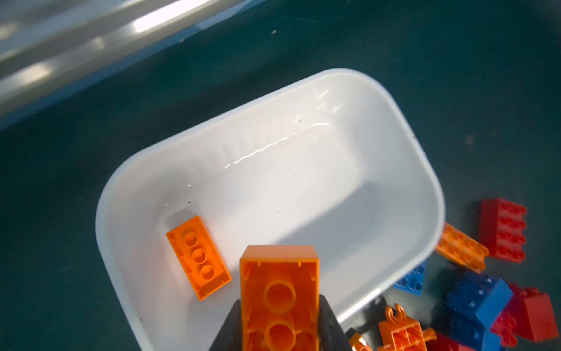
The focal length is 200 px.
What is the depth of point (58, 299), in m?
0.169
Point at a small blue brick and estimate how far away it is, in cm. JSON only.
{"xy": [480, 297], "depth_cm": 19.9}
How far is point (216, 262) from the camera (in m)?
0.174
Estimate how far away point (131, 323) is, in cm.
12.1
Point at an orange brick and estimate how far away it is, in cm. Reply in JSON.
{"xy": [205, 268], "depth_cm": 17.2}
